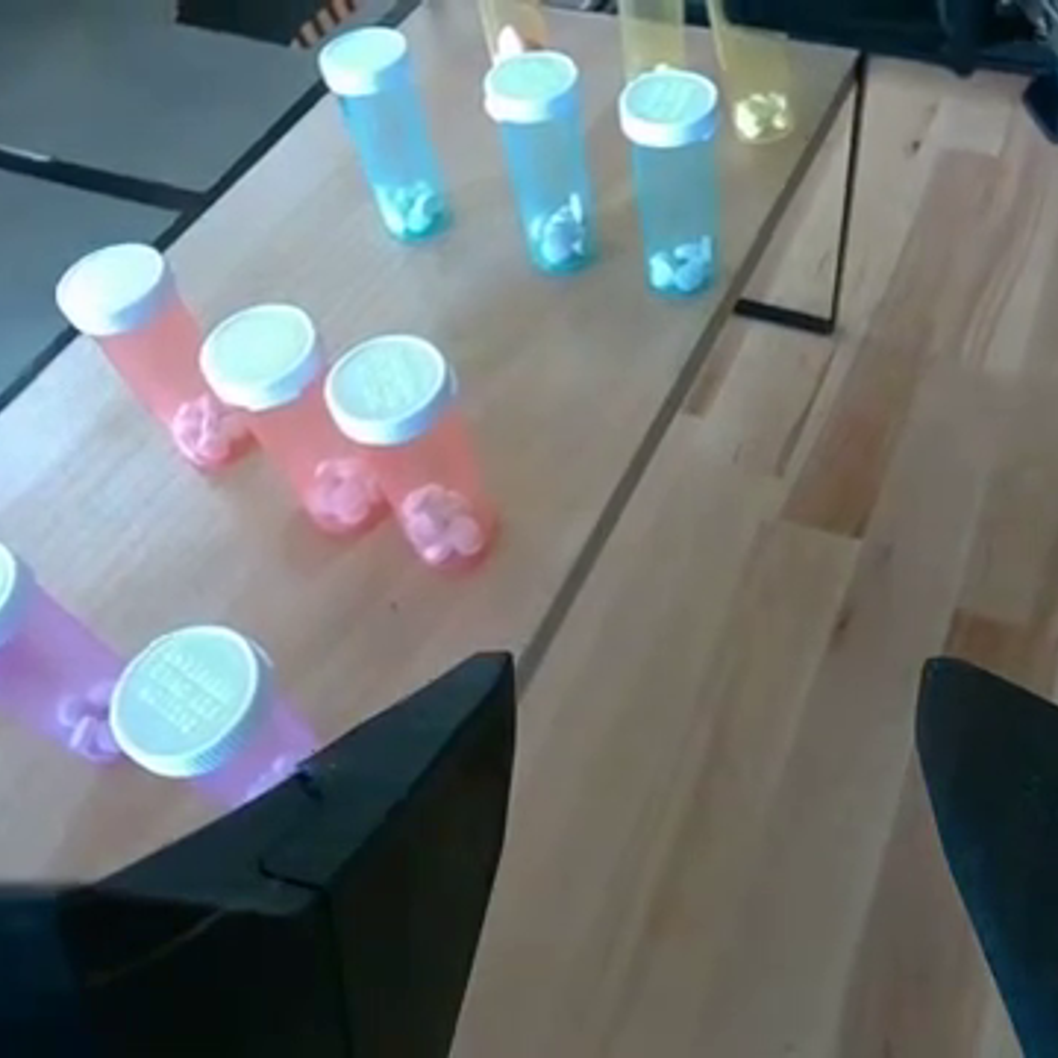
Find the true width of the pink bottle near (392, 380). I need it in mm. Leave out the unit.

22

How far is the pink bottle near (392, 380) from where the picture was taken in mm? Leave out the unit.

202

Give the 3D distance separating the yellow bottle near (750, 54) and the pink bottle near (392, 380). I need it in mm. Leave out the unit.

229

